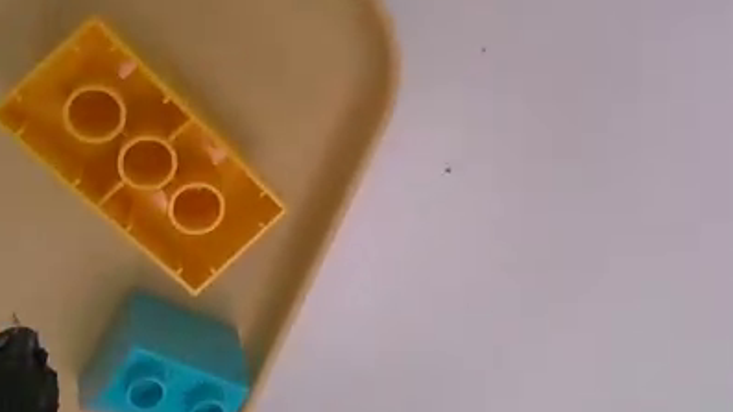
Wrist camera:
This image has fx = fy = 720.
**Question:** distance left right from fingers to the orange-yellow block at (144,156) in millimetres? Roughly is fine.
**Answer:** left: 59

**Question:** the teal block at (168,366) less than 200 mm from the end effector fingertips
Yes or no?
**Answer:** yes

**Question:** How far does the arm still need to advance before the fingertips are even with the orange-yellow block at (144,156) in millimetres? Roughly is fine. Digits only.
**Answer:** 78

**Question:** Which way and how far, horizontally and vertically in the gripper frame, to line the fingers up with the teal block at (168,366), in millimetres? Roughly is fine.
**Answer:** left: 55, down: 60

